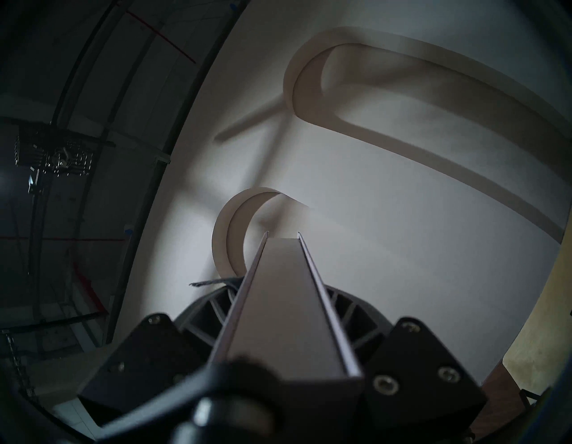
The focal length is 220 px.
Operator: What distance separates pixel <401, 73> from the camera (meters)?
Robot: 1.3m
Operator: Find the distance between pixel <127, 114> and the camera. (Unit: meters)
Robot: 2.9m
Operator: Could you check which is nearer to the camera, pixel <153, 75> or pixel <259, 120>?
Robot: pixel <259, 120>
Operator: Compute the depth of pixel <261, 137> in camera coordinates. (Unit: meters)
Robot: 1.5m
